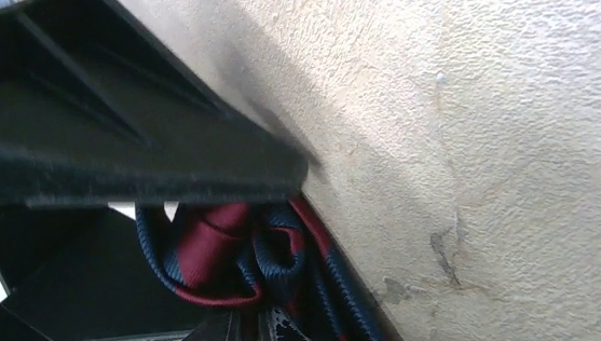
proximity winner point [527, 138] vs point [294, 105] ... point [527, 138]
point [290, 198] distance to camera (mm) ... 118
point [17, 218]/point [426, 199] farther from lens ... point [17, 218]
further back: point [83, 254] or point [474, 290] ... point [83, 254]
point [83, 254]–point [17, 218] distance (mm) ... 30
